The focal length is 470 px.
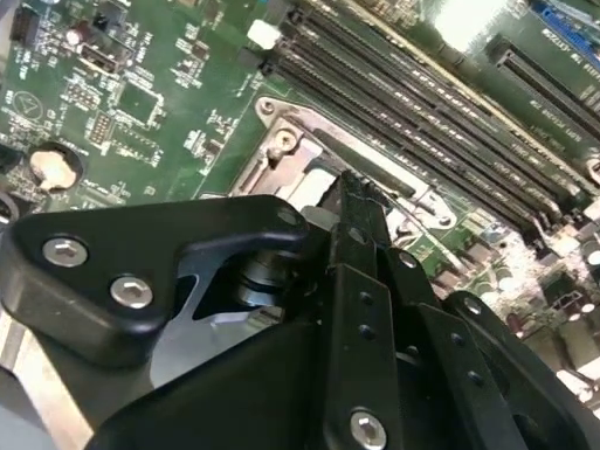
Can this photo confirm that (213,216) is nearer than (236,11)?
Yes

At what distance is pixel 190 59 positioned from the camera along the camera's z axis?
7.08 inches

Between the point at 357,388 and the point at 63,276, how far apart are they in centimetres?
4.6

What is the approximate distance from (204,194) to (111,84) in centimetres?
5.9

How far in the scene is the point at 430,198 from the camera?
20.2 centimetres

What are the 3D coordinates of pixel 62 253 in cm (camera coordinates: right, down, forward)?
(-3.6, 0.4, 7.2)

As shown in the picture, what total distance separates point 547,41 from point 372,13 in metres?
0.06

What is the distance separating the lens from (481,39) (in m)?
0.16

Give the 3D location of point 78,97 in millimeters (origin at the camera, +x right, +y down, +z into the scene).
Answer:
(-91, -53, 195)

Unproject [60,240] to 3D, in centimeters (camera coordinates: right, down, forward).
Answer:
(-3.7, 0.2, 7.4)

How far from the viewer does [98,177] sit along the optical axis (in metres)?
0.22

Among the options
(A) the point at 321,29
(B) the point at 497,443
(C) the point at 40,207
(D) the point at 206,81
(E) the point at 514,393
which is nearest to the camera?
(B) the point at 497,443

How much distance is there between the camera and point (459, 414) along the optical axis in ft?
0.24

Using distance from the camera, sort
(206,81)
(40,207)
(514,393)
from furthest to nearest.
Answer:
(40,207) > (206,81) > (514,393)

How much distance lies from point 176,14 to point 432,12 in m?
0.09

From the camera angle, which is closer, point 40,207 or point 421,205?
point 421,205

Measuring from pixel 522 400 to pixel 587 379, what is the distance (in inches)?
6.45

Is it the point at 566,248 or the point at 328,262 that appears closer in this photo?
the point at 328,262

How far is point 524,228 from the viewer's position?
202mm

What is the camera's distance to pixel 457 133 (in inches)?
7.18

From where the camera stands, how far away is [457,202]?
203mm

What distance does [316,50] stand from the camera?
0.17 meters

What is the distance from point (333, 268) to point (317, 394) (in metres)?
0.03
